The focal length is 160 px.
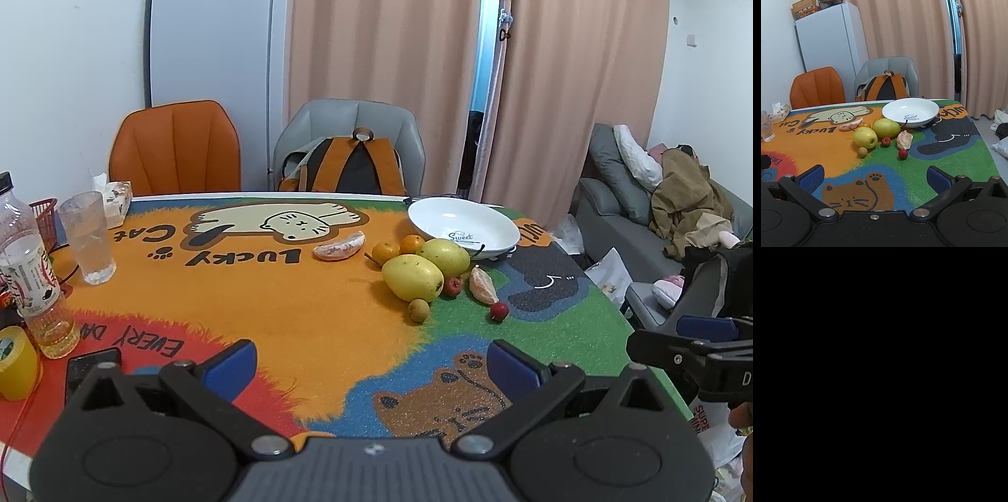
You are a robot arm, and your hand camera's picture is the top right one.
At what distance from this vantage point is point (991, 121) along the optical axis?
1.75 meters

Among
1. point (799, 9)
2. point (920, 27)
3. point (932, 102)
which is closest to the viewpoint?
point (932, 102)

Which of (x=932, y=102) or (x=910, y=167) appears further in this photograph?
(x=932, y=102)

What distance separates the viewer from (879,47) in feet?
5.30

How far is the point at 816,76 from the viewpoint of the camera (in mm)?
1270

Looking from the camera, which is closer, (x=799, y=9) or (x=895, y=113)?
(x=895, y=113)

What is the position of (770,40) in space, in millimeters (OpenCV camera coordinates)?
(-869, -653, 879)

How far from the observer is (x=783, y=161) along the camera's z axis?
17.28 inches

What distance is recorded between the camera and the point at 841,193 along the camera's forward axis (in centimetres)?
32.4

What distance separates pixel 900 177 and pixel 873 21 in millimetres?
1678

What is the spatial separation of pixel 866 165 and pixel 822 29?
127.4 centimetres

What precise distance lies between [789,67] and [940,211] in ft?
4.82

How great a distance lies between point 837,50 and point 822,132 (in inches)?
37.28

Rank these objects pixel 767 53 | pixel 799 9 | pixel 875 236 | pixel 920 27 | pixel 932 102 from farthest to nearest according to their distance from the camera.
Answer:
1. pixel 920 27
2. pixel 799 9
3. pixel 767 53
4. pixel 932 102
5. pixel 875 236

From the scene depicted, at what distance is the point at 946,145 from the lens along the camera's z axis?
1.386ft

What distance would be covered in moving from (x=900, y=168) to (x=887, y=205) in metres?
0.10

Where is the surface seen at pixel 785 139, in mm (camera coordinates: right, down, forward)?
(-405, 62, 570)

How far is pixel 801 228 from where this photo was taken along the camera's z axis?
0.04 meters

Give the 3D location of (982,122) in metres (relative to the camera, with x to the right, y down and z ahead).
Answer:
(1.253, -0.021, 1.767)

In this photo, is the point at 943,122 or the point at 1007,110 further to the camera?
the point at 1007,110

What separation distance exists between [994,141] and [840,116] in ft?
5.20

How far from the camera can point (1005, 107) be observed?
1.68 metres

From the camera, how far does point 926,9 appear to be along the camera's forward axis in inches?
51.82
